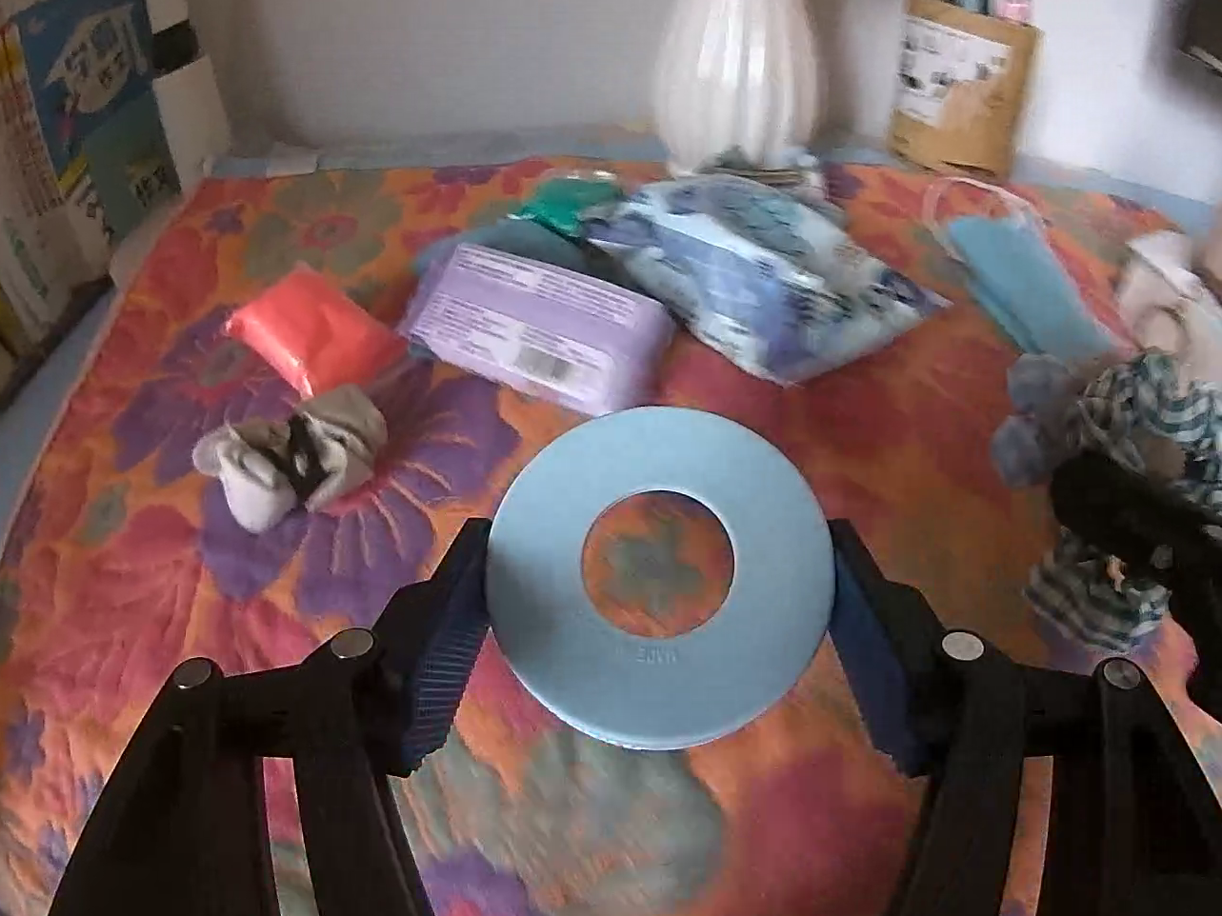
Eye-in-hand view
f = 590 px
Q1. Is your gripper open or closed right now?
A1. Its jaws are partly open, closed onto a light blue ring between them.

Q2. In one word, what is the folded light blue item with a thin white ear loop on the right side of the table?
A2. Mask

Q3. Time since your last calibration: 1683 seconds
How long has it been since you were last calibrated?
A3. 1683 seconds

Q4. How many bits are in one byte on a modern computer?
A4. Eight bits

Q5. How far off is the white vase @ 737,47 from whoever took this picture, in cm? A rough figure will do.
A5. 24 centimetres

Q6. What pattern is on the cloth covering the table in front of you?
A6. It has a colourful pattern of large flowers on an orange background.

